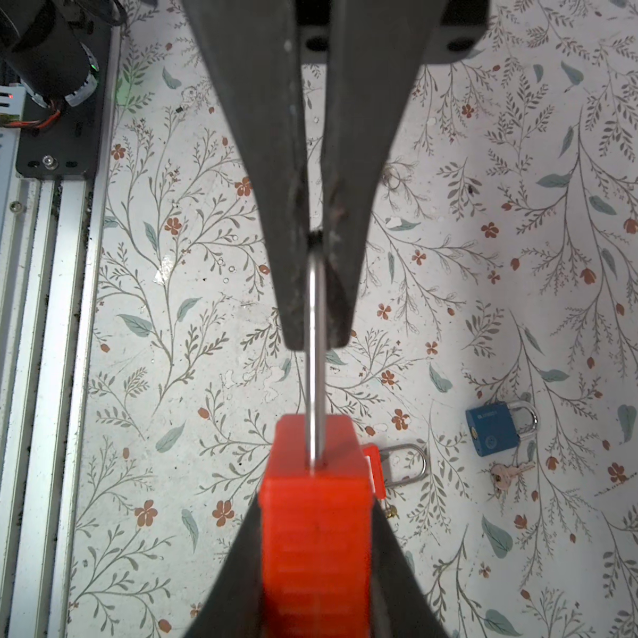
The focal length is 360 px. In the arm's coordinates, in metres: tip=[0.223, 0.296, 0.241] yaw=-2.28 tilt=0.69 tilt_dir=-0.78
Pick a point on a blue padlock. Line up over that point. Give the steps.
Blue padlock: at (489, 419)
Where the gripper would land: (314, 512)
Error right in the image ≈ 0.166 m
Error up in the image ≈ 0.008 m
Image right, in the arm's axes = (cos(yaw), sin(yaw)) = (cos(-2.28), sin(-2.28)) = (-0.651, -0.759)
Image up, in the arm's axes = (-sin(yaw), cos(yaw)) = (0.759, -0.651)
Move = error right × image right + error up × image up = 0.166 × (-0.651, -0.759) + 0.008 × (0.759, -0.651) = (-0.102, -0.131) m
Goal = tip + move = (0.223, 0.296) + (-0.102, -0.131) = (0.121, 0.165) m
Distance to move = √((-0.102)² + (-0.131)²) = 0.166 m
Already lined up (within 0.02 m)? 0.166 ≥ 0.02, so no
